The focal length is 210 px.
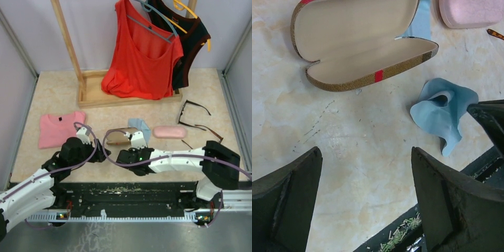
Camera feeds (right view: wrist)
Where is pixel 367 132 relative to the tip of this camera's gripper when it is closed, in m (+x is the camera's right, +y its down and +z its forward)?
(-0.004, -0.012, 0.092)

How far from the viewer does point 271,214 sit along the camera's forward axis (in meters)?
0.070

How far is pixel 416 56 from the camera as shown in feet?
0.706

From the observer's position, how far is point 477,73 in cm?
37.5

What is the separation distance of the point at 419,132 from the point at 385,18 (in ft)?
0.493

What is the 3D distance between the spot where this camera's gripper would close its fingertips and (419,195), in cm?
4.6

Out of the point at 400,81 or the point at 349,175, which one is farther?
the point at 400,81

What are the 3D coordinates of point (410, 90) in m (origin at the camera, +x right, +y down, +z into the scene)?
(0.044, -0.049, 0.283)

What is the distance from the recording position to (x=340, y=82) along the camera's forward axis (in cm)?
17.0

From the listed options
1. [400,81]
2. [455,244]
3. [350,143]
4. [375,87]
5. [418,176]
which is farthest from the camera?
[400,81]

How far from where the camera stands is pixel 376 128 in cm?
24.8

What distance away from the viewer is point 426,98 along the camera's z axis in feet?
0.967

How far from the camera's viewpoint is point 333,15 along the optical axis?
18.8 cm

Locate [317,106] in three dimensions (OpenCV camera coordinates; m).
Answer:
(-0.063, -0.020, 0.210)

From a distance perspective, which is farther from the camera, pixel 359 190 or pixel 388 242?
pixel 388 242

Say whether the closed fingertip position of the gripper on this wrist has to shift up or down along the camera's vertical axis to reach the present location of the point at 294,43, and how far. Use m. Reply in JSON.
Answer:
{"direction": "up", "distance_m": 0.092}

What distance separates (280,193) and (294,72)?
15.2 centimetres

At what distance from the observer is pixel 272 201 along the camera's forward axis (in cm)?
7.1

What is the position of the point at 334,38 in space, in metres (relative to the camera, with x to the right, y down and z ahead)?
(-0.046, -0.093, 0.214)

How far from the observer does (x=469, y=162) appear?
0.345 meters

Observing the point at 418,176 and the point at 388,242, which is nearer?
the point at 418,176

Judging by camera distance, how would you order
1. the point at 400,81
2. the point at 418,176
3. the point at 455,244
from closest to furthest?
1. the point at 455,244
2. the point at 418,176
3. the point at 400,81

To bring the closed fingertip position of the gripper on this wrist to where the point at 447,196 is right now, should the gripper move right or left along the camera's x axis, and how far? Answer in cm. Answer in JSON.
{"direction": "right", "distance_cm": 3.6}

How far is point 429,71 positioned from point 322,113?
17.8 centimetres

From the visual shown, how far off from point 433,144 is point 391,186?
0.303 ft

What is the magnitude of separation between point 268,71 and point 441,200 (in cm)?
18.1

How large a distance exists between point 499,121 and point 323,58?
0.202 m
